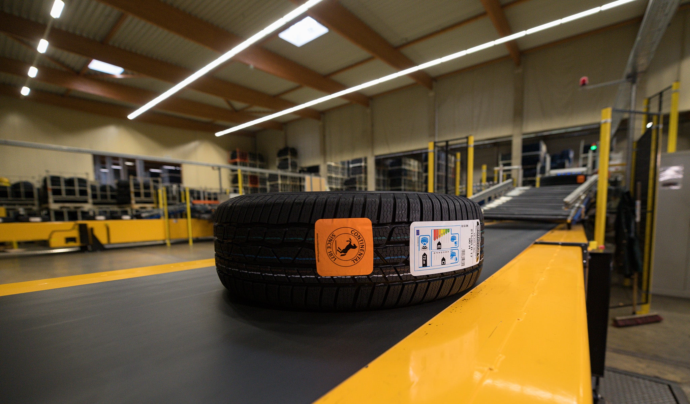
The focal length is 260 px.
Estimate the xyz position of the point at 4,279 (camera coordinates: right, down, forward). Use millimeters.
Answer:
(-3270, 740, 2482)

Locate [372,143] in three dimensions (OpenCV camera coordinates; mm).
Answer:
(1030, -2159, 9586)

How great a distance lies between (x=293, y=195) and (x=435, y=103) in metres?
8.78

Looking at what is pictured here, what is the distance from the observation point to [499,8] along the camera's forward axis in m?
5.27

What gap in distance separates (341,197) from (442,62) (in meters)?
7.26

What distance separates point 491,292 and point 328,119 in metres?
10.8

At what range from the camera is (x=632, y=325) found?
292 centimetres

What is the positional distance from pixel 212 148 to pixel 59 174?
199 inches

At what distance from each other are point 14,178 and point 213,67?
7.56m

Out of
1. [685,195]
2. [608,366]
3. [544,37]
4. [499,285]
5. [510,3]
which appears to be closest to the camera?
[499,285]

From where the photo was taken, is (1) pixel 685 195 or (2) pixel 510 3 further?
(2) pixel 510 3

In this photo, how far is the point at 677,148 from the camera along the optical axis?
20.5 ft

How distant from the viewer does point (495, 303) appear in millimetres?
602

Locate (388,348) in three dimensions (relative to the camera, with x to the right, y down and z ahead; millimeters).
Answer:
(69, 232, 411)

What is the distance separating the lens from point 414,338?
44 centimetres

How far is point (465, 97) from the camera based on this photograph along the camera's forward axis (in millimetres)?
7734

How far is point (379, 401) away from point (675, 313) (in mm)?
5015

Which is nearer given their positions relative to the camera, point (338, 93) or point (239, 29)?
point (239, 29)

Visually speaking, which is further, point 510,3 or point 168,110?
point 168,110

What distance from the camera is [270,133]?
43.1 ft

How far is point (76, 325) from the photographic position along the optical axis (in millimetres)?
539

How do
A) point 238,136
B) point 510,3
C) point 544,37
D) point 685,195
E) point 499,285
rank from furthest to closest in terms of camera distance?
point 238,136, point 544,37, point 510,3, point 685,195, point 499,285

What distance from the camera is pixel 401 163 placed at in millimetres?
9562
